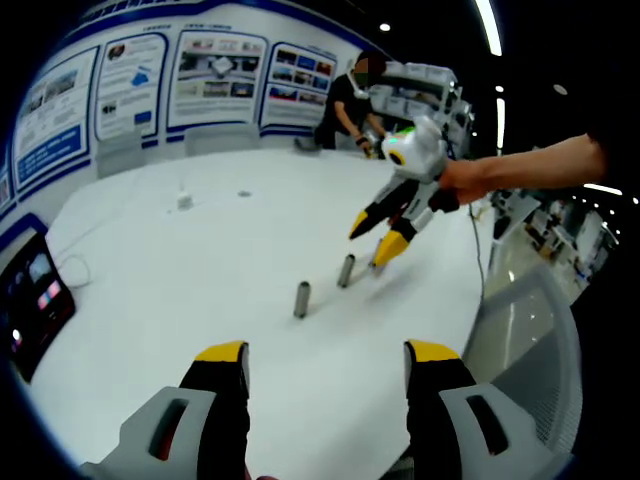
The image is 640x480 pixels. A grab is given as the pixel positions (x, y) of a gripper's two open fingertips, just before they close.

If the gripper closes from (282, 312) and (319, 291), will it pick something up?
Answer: Yes

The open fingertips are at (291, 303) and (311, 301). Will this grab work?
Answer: Yes

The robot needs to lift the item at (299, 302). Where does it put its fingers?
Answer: [[278, 298], [325, 305]]

